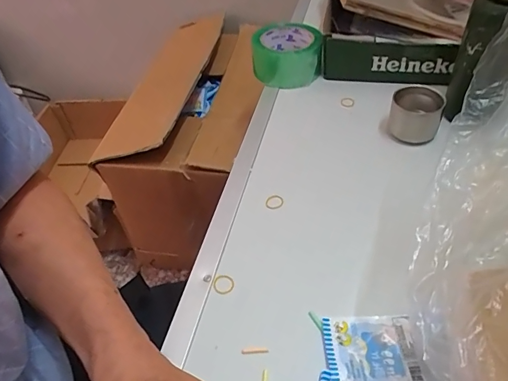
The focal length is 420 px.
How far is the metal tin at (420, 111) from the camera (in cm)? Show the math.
Endpoints: (388, 115), (441, 115)
Actual size: about 6.6 cm
Apparent size = 441 - 388 = 53 px
Distance from the camera = focal length * actual size / apparent size = 420 * 6.6 / 53 = 52.3 cm
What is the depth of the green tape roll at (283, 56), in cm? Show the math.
Endpoints: (251, 55), (321, 55)
Actual size: about 10.7 cm
Apparent size = 321 - 251 = 70 px
Distance from the camera = focal length * actual size / apparent size = 420 * 10.7 / 70 = 64.2 cm
